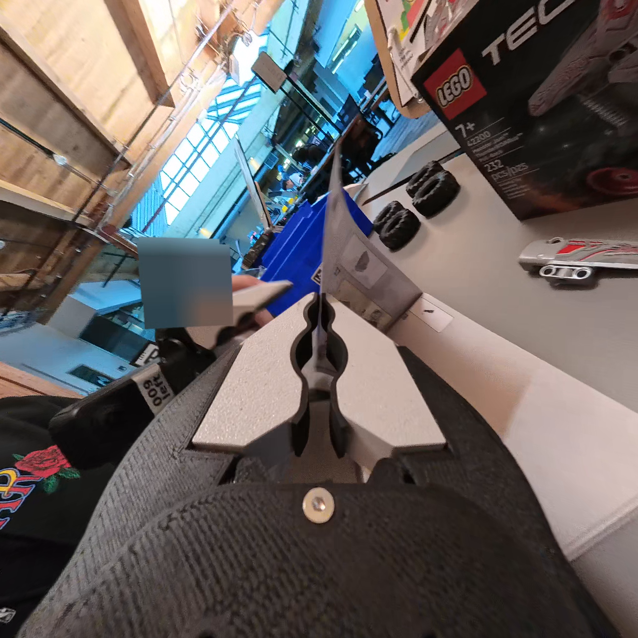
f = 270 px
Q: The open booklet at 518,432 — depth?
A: The camera is 0.139 m from the open booklet at 518,432.
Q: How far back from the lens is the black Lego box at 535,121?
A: It's about 0.154 m away.
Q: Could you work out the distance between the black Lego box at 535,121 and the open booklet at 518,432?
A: About 0.174 m apart.
